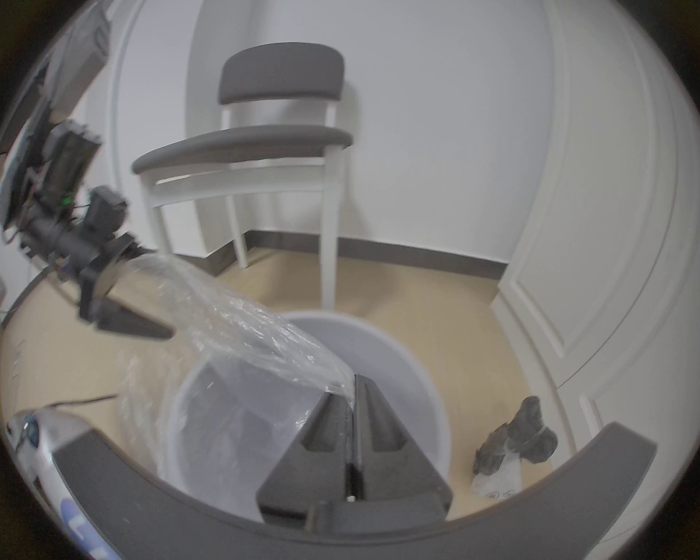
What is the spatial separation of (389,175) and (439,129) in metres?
0.248

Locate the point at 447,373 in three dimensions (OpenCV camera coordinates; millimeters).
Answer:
(236, 224, 399)

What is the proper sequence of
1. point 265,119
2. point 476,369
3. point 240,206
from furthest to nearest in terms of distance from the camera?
point 240,206 > point 265,119 > point 476,369

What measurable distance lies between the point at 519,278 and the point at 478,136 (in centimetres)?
50.7

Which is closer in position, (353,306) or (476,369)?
(476,369)

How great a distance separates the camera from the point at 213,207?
1.869 feet

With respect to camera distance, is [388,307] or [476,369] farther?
[388,307]

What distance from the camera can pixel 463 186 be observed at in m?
0.592

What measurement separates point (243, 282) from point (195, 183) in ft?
1.515

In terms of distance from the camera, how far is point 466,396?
1.141 feet

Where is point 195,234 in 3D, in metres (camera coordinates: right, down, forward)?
(-0.559, -0.168, 0.547)

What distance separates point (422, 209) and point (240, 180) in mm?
633

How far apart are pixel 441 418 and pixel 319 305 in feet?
1.573

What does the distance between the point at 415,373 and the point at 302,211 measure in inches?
29.26

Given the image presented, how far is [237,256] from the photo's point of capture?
0.762 metres

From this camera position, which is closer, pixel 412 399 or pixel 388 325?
pixel 412 399

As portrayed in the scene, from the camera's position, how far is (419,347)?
1.517 ft

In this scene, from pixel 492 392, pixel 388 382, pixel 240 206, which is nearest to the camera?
pixel 388 382

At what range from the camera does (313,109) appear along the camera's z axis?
52.2 centimetres

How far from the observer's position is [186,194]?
0.745 feet

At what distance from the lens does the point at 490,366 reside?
16.06 inches

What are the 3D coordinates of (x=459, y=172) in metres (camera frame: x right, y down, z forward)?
(0.396, -0.395, 0.568)

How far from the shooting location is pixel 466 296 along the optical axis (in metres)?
0.660
